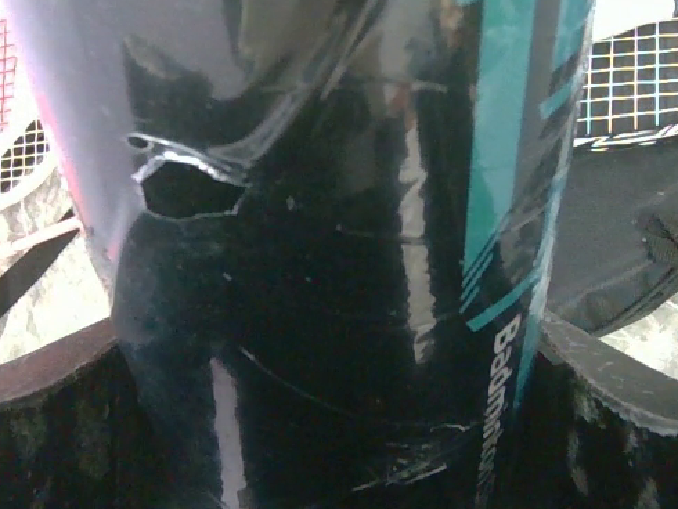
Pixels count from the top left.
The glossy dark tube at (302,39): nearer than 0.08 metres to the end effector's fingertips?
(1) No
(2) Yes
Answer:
(1) No
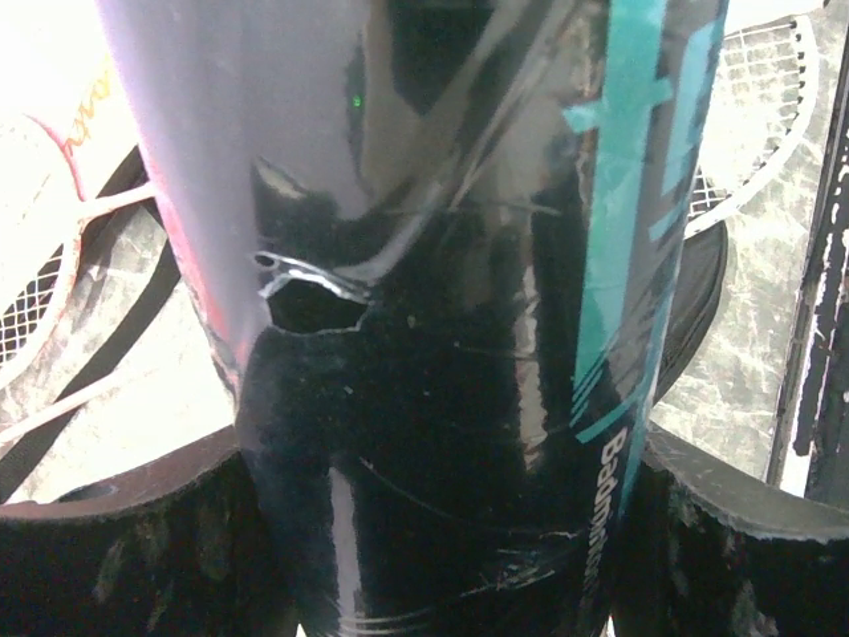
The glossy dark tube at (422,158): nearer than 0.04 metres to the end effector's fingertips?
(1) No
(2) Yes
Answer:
(1) No
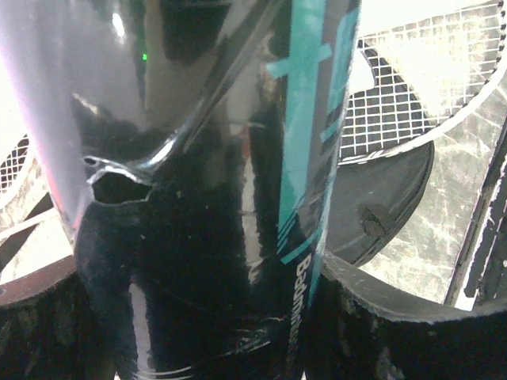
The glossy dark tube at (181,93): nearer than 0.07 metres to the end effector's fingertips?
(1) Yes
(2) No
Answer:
(2) No
